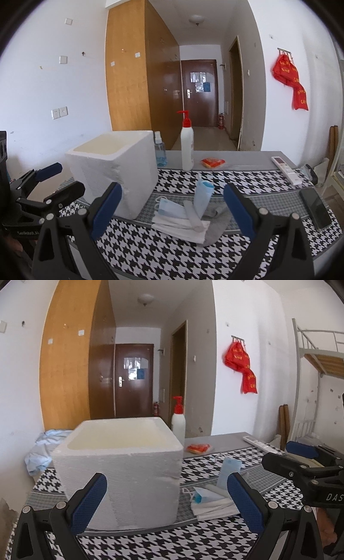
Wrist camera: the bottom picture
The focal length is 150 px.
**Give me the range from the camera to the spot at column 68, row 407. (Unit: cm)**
116.2 centimetres

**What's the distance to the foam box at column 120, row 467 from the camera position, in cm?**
16.3 centimetres

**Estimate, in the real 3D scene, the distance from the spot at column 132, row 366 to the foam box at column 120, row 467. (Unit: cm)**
381.0 centimetres

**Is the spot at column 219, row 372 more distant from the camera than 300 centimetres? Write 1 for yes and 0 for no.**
0

